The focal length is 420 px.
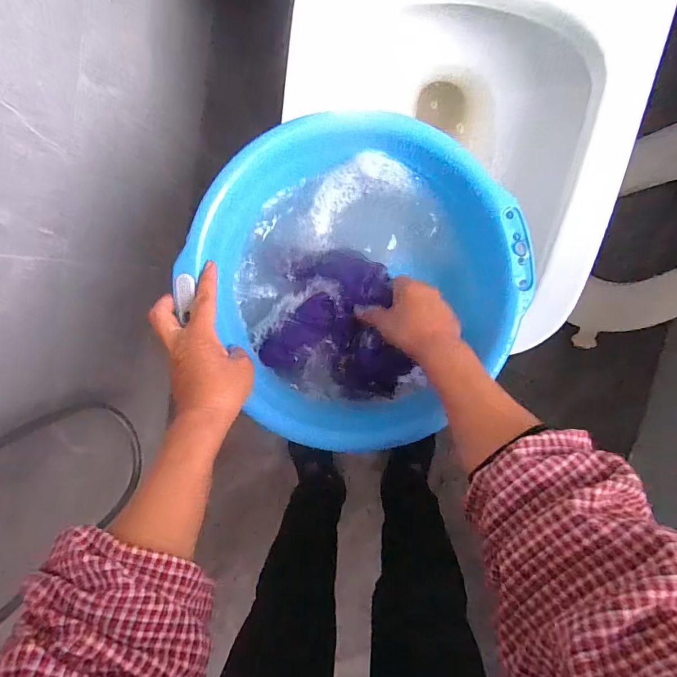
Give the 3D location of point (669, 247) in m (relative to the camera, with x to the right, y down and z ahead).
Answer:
(0.633, -0.174, 0.809)

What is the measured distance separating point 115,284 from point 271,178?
40.1 centimetres

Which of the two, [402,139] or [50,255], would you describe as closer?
[402,139]

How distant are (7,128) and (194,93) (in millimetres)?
455

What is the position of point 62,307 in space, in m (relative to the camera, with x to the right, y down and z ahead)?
(-0.381, -0.043, 0.584)

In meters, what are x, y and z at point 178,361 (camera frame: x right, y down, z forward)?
(-0.139, 0.020, 0.366)

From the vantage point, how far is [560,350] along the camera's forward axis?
3.277ft

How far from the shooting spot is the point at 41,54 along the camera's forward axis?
18.21 inches

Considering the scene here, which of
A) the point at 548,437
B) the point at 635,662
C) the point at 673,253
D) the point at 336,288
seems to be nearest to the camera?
the point at 635,662

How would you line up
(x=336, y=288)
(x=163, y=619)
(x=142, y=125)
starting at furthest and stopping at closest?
(x=142, y=125), (x=336, y=288), (x=163, y=619)

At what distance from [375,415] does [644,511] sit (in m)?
0.245

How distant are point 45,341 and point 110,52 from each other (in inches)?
15.72

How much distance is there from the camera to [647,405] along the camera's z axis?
870 millimetres

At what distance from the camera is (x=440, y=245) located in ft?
1.585

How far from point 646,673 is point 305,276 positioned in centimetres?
40.7

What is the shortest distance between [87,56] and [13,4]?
121 mm

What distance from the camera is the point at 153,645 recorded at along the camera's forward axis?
242 mm

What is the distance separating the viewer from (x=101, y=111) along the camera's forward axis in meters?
0.583

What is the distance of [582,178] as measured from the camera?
49.1cm

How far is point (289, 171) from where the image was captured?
45.0 cm

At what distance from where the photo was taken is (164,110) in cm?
73.8

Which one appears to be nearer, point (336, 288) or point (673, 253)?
point (336, 288)

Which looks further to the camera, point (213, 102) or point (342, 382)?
point (213, 102)
